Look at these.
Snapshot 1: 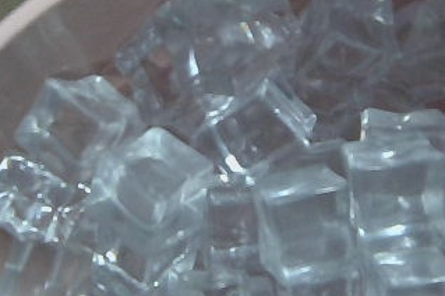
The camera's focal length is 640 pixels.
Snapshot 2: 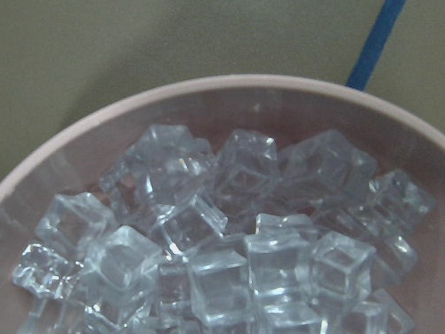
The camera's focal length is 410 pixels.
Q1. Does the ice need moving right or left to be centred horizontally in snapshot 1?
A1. right

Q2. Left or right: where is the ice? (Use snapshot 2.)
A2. left

